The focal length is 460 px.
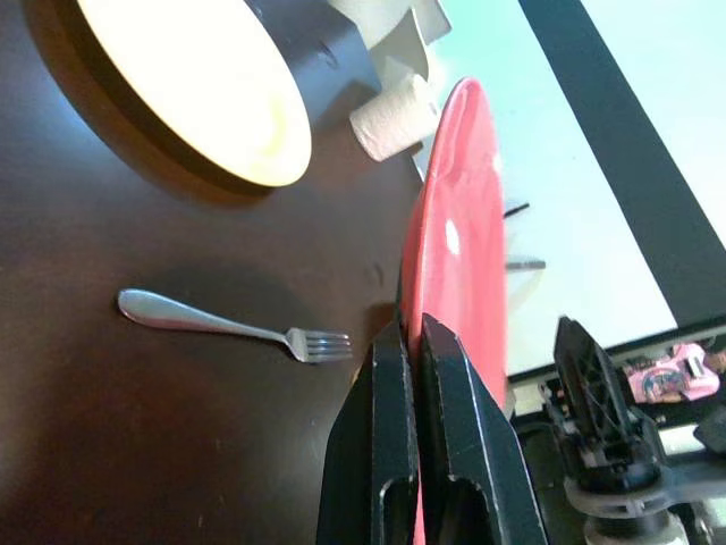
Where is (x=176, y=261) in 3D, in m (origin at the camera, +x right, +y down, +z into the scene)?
(-0.103, -0.004, 0.252)

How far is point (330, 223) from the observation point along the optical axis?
0.43 metres

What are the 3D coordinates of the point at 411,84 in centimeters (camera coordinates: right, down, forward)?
(5.5, -21.9, 54.8)

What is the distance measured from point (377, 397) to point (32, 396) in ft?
0.51

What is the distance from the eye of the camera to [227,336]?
264 mm

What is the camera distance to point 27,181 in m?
0.20

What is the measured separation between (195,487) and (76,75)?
0.703ft

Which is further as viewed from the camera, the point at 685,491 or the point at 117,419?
the point at 685,491

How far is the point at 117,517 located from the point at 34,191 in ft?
0.46

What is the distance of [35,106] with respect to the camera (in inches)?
8.45

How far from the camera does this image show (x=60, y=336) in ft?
0.61

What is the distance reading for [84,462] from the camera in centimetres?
17.5

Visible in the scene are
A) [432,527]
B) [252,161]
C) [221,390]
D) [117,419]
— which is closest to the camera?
[432,527]

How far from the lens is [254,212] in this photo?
33.2cm

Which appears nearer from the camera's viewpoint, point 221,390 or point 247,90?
point 221,390

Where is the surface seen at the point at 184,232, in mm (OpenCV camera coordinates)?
(-103, -21, 265)

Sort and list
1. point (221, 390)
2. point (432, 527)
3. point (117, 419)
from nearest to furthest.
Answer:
point (432, 527) < point (117, 419) < point (221, 390)

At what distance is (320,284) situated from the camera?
0.37m

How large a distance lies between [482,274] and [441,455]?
16.6 centimetres

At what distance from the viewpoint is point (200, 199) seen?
0.29 metres

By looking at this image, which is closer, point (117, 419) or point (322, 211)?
point (117, 419)

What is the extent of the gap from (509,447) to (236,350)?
219mm

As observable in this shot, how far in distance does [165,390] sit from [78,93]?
0.515ft
